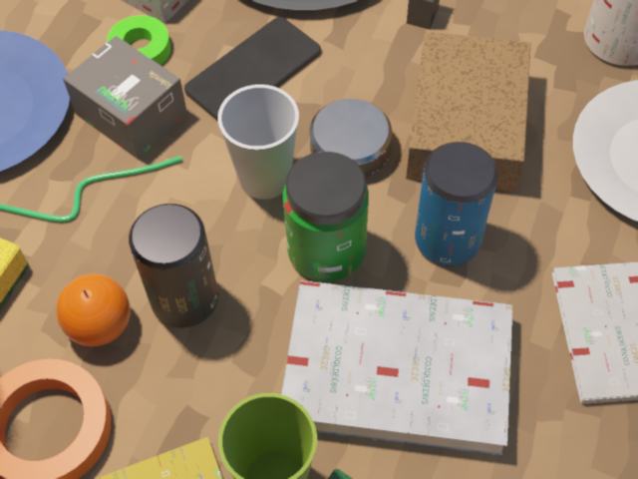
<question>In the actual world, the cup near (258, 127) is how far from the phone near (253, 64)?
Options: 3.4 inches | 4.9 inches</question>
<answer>4.9 inches</answer>
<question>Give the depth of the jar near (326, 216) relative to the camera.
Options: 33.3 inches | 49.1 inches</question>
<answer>33.3 inches</answer>
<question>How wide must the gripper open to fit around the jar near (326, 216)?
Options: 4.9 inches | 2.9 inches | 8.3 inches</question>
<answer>2.9 inches</answer>
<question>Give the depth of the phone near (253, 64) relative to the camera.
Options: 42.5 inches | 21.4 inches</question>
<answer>42.5 inches</answer>
